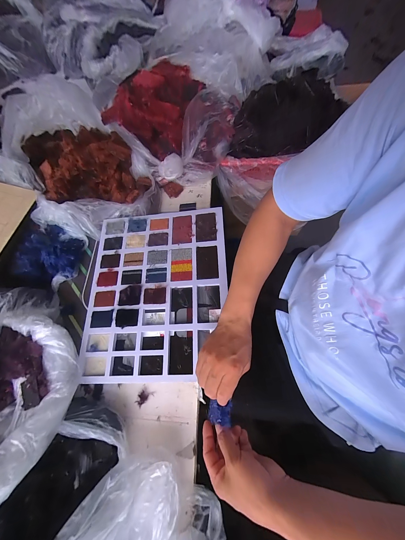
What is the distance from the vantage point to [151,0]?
3.073ft

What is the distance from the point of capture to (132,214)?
629 mm

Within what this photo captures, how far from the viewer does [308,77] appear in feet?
2.15

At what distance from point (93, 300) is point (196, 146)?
0.54m

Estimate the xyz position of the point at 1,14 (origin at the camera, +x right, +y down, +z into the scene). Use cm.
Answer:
(-82.4, -104.5, 86.0)

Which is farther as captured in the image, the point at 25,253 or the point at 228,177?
the point at 228,177

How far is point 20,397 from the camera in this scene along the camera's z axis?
431 mm

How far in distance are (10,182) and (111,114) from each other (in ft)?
1.16

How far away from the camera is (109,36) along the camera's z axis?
82.9cm

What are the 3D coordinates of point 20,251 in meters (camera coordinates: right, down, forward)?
(-0.491, -0.051, 0.566)

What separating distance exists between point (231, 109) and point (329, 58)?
1.599ft

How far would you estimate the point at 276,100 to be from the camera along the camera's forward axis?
0.68 m

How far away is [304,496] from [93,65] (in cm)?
127.4

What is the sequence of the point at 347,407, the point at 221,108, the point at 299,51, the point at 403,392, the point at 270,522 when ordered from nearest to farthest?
the point at 403,392, the point at 270,522, the point at 347,407, the point at 221,108, the point at 299,51

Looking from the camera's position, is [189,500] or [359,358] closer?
[359,358]

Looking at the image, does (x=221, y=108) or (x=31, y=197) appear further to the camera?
(x=221, y=108)

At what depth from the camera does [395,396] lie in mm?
236

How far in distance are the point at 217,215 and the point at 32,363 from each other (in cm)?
55.3

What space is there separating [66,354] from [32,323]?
0.326ft

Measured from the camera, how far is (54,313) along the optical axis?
519 millimetres

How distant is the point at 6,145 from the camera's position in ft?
2.30

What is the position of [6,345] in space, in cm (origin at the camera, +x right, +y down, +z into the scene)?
(-41.6, 16.1, 44.6)

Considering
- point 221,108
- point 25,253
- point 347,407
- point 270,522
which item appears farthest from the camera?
point 221,108
